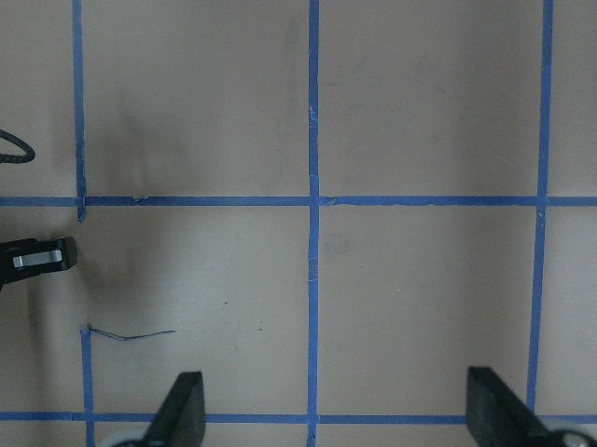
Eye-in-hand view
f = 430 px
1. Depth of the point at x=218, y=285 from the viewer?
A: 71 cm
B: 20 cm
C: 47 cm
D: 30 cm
C
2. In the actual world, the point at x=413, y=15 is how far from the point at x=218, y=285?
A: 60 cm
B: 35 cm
B
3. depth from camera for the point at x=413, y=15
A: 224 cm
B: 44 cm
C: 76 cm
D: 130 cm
B
